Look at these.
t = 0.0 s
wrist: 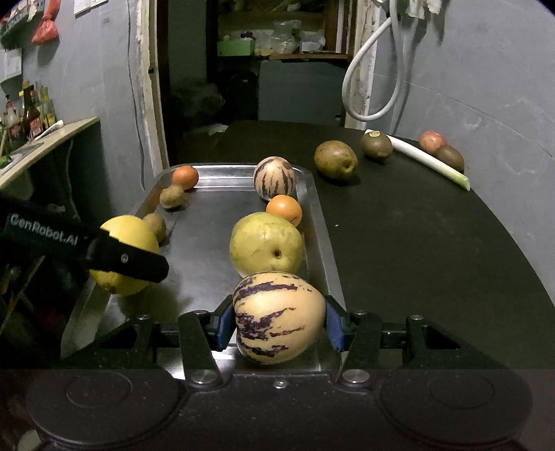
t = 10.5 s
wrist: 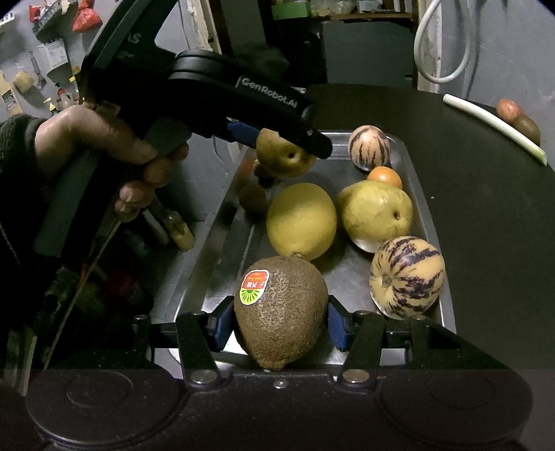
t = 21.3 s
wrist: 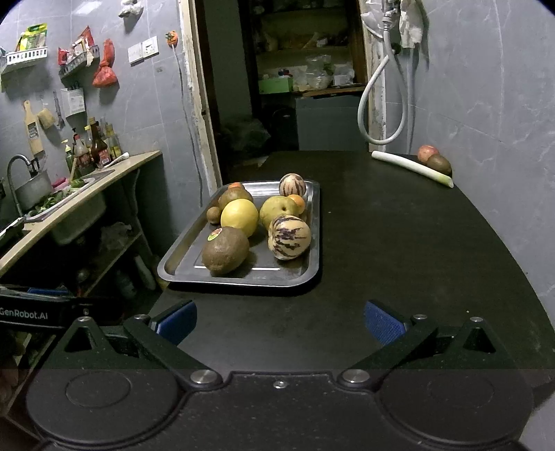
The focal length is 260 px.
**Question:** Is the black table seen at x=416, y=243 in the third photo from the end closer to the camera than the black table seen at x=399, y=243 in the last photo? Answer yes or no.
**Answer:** yes

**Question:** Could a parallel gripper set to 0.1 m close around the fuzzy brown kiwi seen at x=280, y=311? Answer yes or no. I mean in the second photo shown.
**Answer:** yes

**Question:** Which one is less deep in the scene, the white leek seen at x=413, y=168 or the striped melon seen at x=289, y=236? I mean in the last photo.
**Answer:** the striped melon

